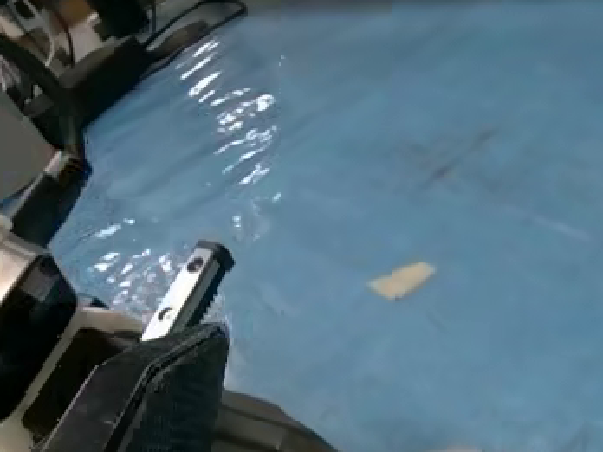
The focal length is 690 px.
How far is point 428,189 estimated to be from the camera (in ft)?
1.187

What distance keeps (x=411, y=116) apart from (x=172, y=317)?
275 mm

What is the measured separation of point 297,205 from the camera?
1.392 ft

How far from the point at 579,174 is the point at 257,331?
0.170m

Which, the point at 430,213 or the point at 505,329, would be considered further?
the point at 430,213

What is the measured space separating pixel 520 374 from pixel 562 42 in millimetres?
271

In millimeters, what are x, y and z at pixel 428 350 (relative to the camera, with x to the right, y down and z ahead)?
(50, 49, 264)

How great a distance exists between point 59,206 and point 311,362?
0.133 m

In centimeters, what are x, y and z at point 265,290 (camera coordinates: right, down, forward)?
(-1.8, 3.4, 36.3)

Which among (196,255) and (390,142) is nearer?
(196,255)

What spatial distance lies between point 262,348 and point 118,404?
252 mm

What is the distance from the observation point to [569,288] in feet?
0.826

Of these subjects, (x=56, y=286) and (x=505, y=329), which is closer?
(x=56, y=286)

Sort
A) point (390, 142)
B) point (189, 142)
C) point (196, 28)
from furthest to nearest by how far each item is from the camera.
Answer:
point (196, 28) > point (189, 142) > point (390, 142)

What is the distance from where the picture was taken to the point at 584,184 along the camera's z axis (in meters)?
0.299

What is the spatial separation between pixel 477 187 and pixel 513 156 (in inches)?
1.07

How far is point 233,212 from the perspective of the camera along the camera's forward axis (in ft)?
1.505

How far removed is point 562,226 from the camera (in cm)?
28.3

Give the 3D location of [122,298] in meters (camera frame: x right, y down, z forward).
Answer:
(-0.110, 0.046, 0.437)

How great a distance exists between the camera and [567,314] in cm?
24.1

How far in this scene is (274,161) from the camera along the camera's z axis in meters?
0.495

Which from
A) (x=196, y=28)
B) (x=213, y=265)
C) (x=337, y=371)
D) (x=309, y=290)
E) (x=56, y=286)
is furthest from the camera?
(x=196, y=28)

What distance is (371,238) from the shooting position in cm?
35.2
